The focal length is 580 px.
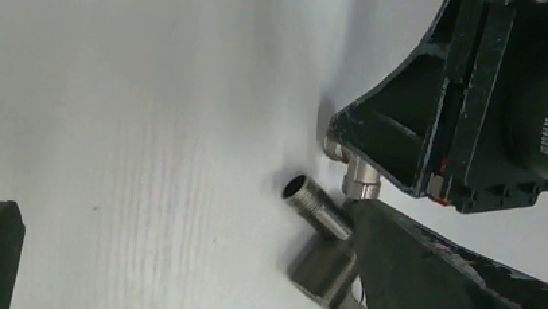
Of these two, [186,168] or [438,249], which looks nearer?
[438,249]

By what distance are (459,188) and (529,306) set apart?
0.159 metres

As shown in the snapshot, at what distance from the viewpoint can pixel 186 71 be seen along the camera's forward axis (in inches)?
11.92

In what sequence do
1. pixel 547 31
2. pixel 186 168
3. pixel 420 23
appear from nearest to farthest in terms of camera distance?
pixel 547 31 < pixel 186 168 < pixel 420 23

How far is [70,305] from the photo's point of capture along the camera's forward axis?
288 millimetres

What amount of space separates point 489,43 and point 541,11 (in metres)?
0.020

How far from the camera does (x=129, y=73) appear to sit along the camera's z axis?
0.948ft

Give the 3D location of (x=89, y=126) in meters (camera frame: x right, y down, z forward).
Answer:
(-0.093, -0.014, 0.282)

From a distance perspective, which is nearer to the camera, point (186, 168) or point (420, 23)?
point (186, 168)

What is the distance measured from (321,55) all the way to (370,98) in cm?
5.5

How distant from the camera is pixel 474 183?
235 millimetres

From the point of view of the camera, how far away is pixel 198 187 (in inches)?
12.33

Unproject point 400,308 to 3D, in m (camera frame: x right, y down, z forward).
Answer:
(0.024, 0.030, 0.118)

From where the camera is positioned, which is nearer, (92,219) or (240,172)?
(92,219)

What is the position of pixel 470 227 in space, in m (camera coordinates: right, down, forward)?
(0.127, 0.048, 0.405)

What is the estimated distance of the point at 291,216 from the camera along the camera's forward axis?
1.122 ft

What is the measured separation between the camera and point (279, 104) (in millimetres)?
330

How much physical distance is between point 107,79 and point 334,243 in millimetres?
154

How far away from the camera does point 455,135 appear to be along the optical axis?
0.232 meters

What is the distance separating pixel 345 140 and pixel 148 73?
4.32 inches

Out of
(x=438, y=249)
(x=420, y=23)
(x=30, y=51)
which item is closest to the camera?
(x=438, y=249)

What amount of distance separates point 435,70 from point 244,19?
0.107 meters

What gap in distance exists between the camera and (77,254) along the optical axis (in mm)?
287
